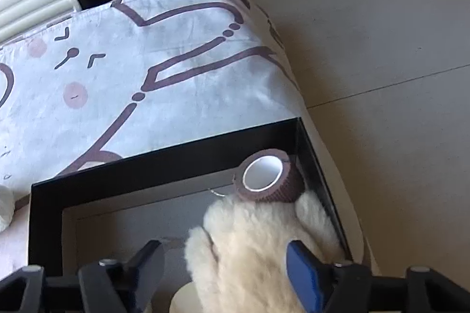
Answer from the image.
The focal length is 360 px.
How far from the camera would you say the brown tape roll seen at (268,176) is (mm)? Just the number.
232

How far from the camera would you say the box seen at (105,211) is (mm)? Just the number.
281

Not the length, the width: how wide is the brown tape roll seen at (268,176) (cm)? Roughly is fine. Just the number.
5

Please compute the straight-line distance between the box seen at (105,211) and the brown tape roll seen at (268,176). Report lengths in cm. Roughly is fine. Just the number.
14

